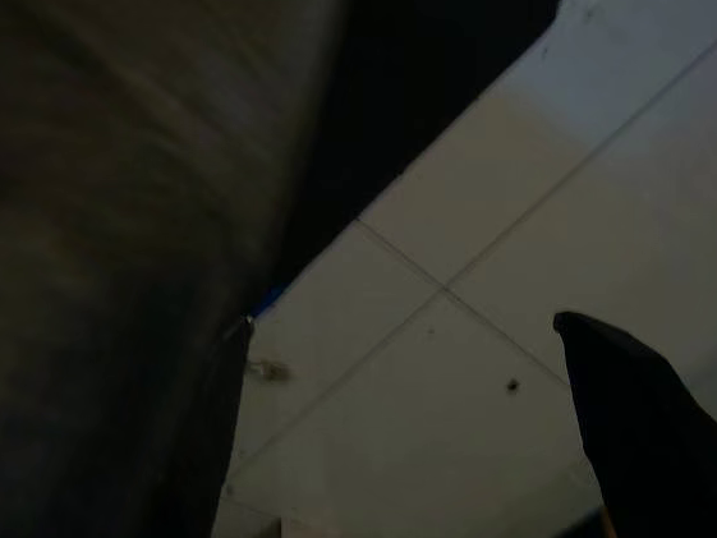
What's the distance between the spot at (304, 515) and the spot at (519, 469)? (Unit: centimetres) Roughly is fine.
34 centimetres

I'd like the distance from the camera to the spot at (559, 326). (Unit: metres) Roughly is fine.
0.11 metres

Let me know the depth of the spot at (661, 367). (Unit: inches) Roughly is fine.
3 inches

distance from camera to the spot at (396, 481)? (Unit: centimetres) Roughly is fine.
78 centimetres

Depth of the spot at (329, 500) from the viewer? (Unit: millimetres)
792 millimetres

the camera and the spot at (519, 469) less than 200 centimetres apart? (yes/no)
yes

